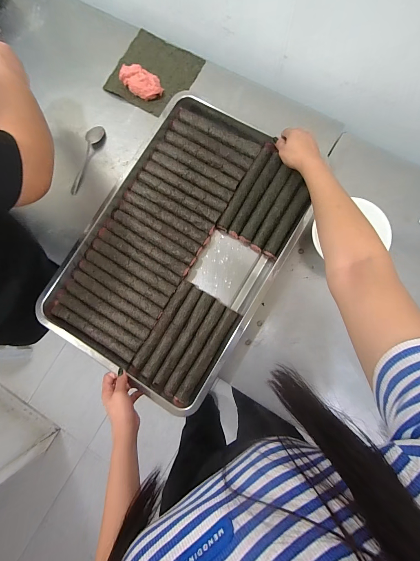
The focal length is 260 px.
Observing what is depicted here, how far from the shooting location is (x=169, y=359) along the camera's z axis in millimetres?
514

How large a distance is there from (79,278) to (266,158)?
47.9cm

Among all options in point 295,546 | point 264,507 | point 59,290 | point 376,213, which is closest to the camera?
point 295,546

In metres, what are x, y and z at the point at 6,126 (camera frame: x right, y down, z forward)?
(-0.313, -0.237, 0.393)

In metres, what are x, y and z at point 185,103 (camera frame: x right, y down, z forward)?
(-0.055, -0.403, 0.582)

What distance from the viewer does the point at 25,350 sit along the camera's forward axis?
137.0 cm

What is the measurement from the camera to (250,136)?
567mm

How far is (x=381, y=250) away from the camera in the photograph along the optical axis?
30.6 cm

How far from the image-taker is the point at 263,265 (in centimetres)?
55.1

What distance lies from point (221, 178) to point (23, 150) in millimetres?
351

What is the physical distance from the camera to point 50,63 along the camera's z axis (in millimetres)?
660

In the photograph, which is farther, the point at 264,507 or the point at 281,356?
the point at 281,356

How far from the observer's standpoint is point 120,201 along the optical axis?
563mm

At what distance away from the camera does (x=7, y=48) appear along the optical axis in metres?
0.49

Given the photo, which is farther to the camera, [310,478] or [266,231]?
[266,231]

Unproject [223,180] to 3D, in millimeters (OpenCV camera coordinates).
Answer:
(29, -216, 553)

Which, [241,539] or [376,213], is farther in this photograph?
[376,213]

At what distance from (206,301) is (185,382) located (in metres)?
0.17

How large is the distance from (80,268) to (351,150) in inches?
25.47

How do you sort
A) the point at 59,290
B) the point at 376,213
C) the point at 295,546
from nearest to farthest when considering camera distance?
the point at 295,546, the point at 376,213, the point at 59,290

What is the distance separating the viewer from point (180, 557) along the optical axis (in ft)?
0.64

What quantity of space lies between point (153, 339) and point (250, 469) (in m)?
0.34

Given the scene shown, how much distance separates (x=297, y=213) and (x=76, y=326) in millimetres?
513
